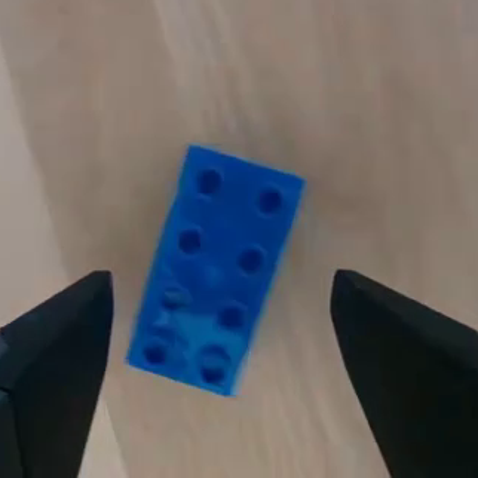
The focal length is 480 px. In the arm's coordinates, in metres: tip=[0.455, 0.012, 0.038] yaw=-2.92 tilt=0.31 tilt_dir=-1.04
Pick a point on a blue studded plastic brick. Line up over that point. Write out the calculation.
Blue studded plastic brick: at (227, 226)
Going straight down, the gripper lands at: (226, 280)
Offset right in the picture ≈ 0.000 m
Offset up in the picture ≈ 0.014 m
Picture right, in the arm's axes = (cos(yaw), sin(yaw)) = (cos(-2.92), sin(-2.92)) = (-0.976, -0.220)
Picture up, in the arm's axes = (-sin(yaw), cos(yaw)) = (0.220, -0.976)
Move = offset right * picture right + offset up * picture up = 0.000 * (-0.976, -0.220) + 0.014 * (0.220, -0.976) = (0.003, -0.014) m
Target = tip + move = (0.455, 0.012) + (0.003, -0.014) = (0.458, -0.002) m
Distance to move = sqrt(0.003^2 + (-0.014)^2) = 0.014 m
Lined up to begin with (within 0.02 m)? 0.014 < 0.02, so yes
